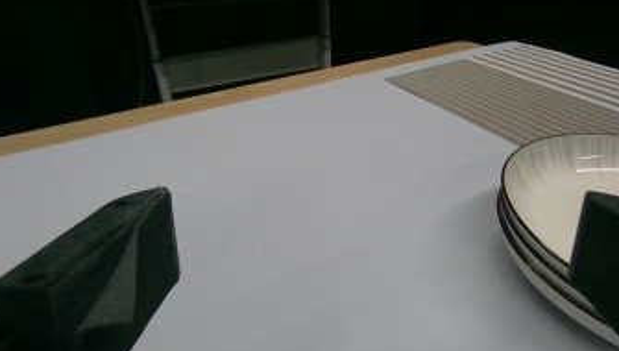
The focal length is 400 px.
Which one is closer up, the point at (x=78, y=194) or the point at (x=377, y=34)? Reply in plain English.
Between the point at (x=78, y=194) and the point at (x=377, y=34), the lens is nearest to the point at (x=78, y=194).
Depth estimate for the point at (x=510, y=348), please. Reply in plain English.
The point at (x=510, y=348) appears at a camera distance of 19.5 cm.
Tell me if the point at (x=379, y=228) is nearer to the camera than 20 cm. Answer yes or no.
no
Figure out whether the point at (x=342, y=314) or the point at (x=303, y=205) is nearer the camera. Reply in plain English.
Between the point at (x=303, y=205) and the point at (x=342, y=314), the one closer to the camera is the point at (x=342, y=314).
